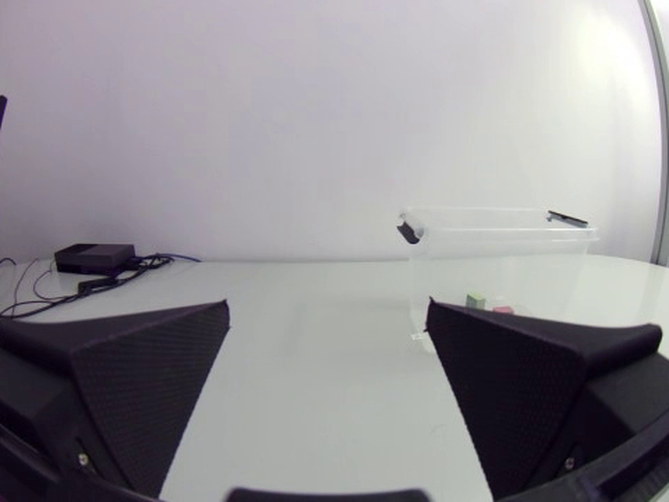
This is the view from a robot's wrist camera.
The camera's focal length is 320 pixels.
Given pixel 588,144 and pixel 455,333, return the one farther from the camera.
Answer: Pixel 588,144
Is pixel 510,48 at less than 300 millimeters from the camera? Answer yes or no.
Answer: No
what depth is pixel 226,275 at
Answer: 703 millimeters
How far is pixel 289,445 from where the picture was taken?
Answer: 259 millimeters
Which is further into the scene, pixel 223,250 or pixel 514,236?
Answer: Pixel 223,250
